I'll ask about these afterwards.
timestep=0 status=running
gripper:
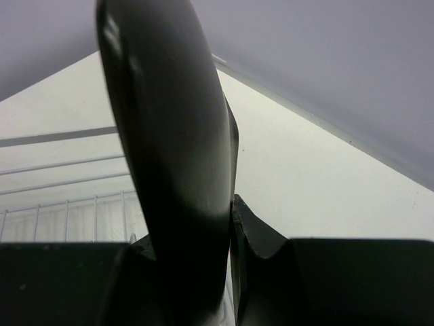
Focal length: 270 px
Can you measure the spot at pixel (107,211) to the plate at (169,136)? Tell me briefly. Around 29cm, point to point.
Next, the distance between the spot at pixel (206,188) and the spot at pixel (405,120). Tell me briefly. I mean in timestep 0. Straight line: 43cm.
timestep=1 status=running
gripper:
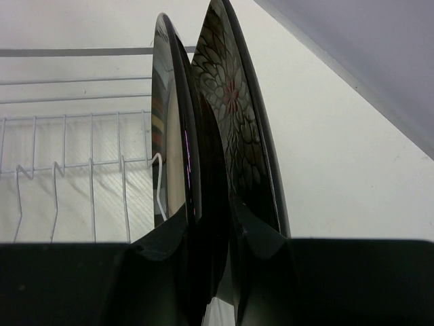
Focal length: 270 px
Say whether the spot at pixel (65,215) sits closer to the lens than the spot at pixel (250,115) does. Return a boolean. false
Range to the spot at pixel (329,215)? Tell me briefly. 35cm.
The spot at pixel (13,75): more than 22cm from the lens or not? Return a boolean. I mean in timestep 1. true
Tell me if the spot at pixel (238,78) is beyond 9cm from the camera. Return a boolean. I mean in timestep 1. true
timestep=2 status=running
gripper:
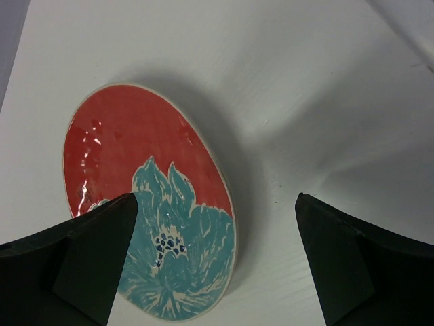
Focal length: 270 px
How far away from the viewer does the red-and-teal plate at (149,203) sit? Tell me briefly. Around 24cm.
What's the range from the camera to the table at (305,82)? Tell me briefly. Maybe 16cm.
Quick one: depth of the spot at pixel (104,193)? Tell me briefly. About 28cm from the camera.
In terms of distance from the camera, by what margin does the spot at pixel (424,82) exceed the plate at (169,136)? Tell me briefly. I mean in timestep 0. The spot at pixel (424,82) is farther by 28cm.
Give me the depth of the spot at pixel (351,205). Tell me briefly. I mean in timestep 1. It's 36cm away.
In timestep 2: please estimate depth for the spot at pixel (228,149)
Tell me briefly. 20cm or so.
